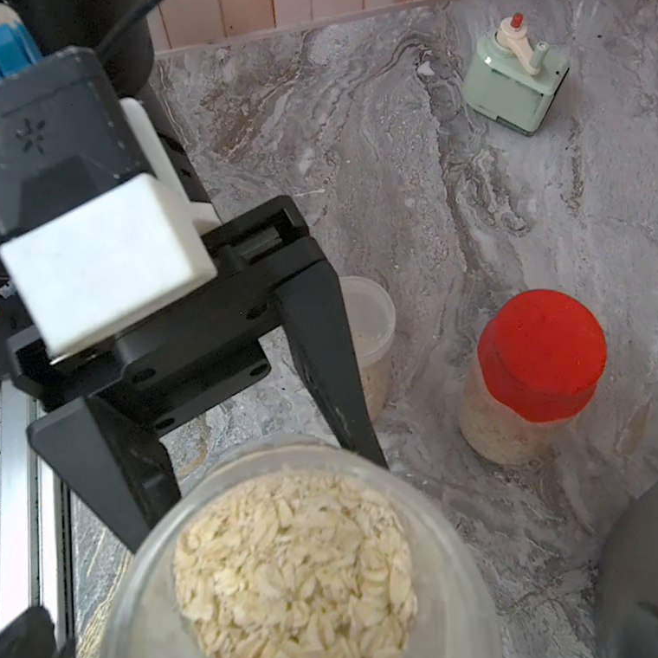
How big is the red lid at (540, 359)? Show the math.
Physical span ≈ 7.1 cm
Edge pixels: (509, 407), (578, 302)
Span in pixels = √((578 − 509)² + (407 − 302)²) = 126 px
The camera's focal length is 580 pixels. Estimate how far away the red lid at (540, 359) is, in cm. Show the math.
Depth = focal length × physical span ÷ span in pixels = 580 × 7.1 ÷ 126 = 32.7 cm
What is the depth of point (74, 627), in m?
0.385
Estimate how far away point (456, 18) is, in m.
0.676
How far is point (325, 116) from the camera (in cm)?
60.5
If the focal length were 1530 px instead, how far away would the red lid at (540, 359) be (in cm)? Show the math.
Depth = focal length × physical span ÷ span in pixels = 1530 × 7.1 ÷ 126 = 86.2 cm
